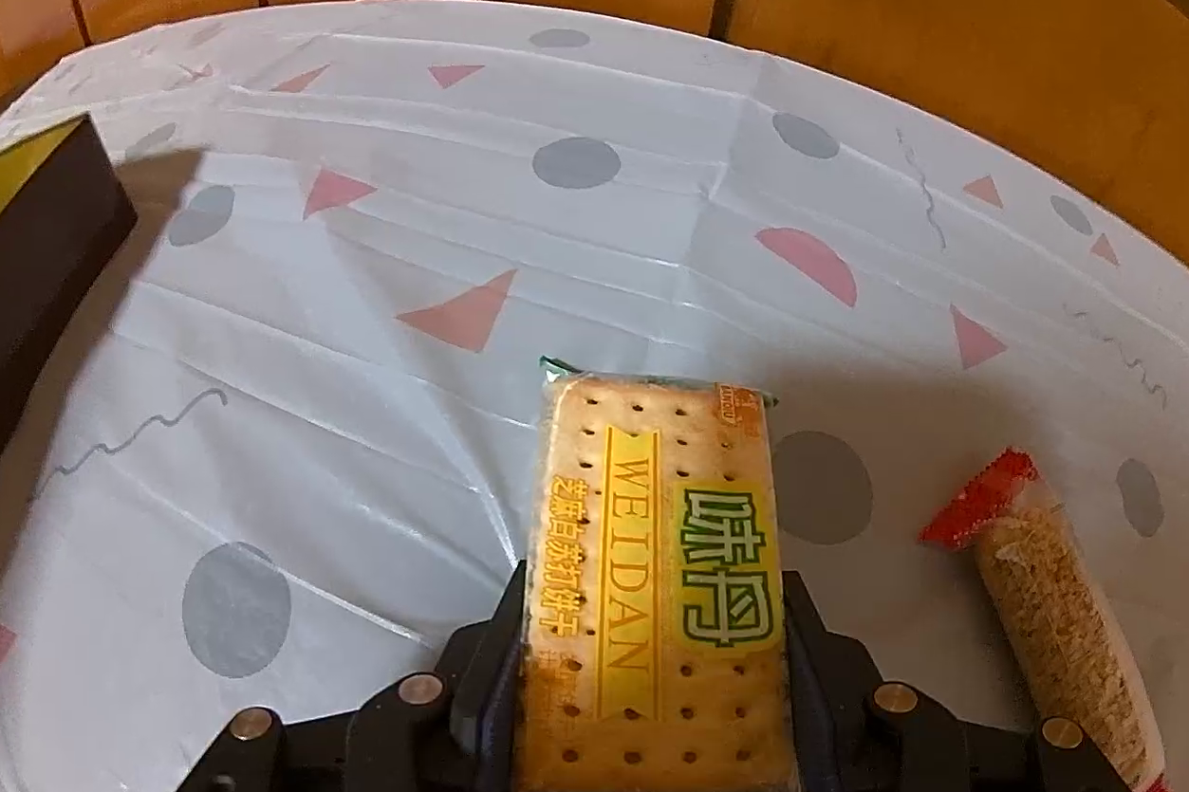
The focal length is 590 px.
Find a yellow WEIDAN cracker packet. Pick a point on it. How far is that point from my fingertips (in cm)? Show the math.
Where the fingertips would meet: pixel (662, 590), depth: about 12.9 cm
Yellow WEIDAN cracker packet: pixel (658, 642), depth: about 9.3 cm
Ahead = object depth - fingertip depth = 9.3 - 12.9 = -3.6 cm
Right of the fingertips: about -0.1 cm
Down from the fingertips: about -0.1 cm
Total distance = sqrt(ahead^2 + right^2 + down^2) = sqrt((-3.6)^2 + (-0.1)^2 + (-0.1)^2) = 3.6 cm
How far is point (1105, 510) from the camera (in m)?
0.15
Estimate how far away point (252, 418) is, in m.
0.12
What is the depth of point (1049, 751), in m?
0.06
